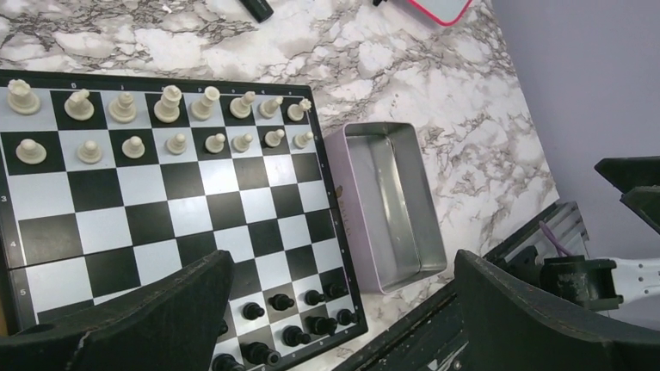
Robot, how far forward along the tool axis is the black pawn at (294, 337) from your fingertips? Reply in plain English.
Only counting the approach direction, the black pawn at (294, 337) is forward of the fingertip plane by 5.3 cm.
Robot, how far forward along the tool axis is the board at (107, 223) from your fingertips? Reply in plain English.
Only counting the approach direction, the board at (107, 223) is forward of the fingertip plane by 9.4 cm.
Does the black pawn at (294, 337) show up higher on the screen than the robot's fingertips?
No.
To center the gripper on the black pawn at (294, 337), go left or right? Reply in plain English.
Relative to the gripper, the black pawn at (294, 337) is on the left.
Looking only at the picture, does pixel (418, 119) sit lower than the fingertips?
No.
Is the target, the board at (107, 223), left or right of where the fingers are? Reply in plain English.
The side of the gripper that the board at (107, 223) is on is the left.
